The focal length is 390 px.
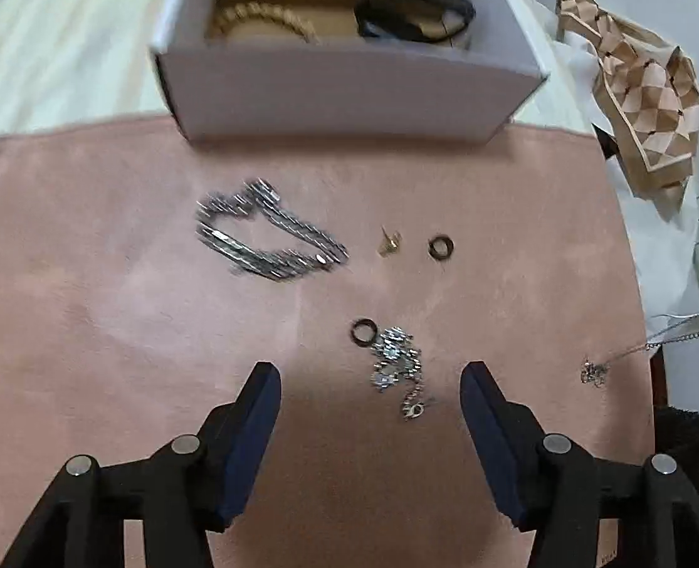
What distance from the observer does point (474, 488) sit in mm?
177

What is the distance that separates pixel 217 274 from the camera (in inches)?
6.94

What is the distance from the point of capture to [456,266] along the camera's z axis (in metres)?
0.200

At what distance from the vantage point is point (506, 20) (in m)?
0.167

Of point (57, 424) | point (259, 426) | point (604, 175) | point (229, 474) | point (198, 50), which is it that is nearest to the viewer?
point (229, 474)

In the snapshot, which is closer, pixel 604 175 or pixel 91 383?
pixel 91 383

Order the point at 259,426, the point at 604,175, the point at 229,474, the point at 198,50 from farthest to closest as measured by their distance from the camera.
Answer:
the point at 604,175 > the point at 198,50 > the point at 259,426 > the point at 229,474

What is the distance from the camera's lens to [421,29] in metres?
0.232

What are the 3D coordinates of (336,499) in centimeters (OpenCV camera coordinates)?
(-0.7, 10.4, 16.4)

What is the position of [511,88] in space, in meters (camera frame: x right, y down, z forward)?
(0.081, -0.099, 0.164)

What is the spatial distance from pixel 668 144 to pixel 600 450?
24.21 inches

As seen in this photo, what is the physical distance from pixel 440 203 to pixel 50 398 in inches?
9.28

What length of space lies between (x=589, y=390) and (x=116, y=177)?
0.305m

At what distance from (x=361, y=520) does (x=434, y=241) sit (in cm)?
14.9

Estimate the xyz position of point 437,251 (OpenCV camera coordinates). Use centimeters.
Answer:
(4.6, -1.7, 19.9)

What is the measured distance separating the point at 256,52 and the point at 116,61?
0.456 feet

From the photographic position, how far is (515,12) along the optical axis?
160 millimetres

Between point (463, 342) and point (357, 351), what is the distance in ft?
0.185

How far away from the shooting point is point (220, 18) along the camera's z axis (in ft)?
0.654

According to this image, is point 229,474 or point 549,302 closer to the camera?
point 229,474

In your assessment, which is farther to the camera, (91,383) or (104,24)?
(104,24)

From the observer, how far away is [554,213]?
222 millimetres

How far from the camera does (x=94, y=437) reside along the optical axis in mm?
147
